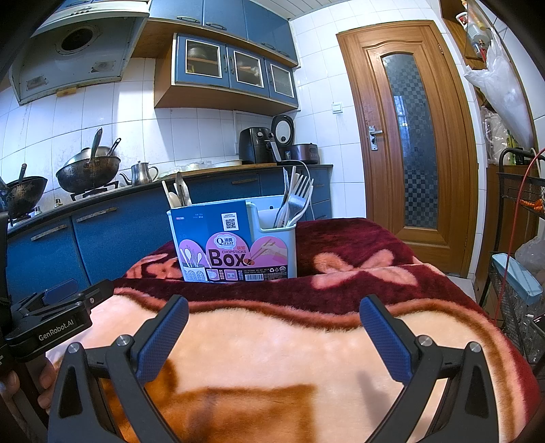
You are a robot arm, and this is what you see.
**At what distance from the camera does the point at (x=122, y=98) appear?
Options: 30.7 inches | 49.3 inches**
30.7 inches

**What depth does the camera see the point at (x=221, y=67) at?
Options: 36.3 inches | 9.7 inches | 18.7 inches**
36.3 inches

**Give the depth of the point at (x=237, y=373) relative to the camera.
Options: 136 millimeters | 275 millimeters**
136 millimeters

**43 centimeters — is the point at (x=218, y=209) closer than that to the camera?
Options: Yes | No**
Yes

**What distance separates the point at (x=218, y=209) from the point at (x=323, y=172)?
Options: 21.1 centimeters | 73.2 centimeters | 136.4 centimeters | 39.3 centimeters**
136.4 centimeters

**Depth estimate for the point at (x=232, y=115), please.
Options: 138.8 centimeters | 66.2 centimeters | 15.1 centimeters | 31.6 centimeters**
138.8 centimeters

